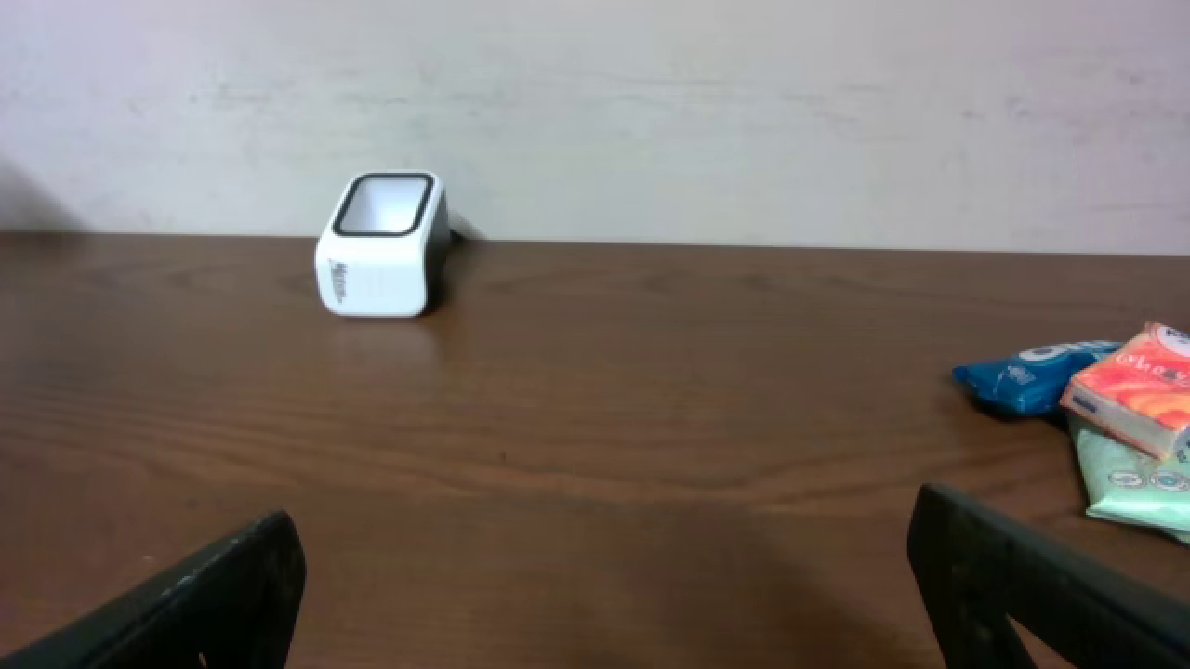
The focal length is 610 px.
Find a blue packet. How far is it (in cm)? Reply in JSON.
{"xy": [1018, 381], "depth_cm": 35.6}
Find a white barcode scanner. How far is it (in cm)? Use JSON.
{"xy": [382, 249], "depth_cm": 45.8}
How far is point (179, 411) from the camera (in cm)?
38.7
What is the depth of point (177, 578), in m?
0.069
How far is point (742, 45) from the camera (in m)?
0.502
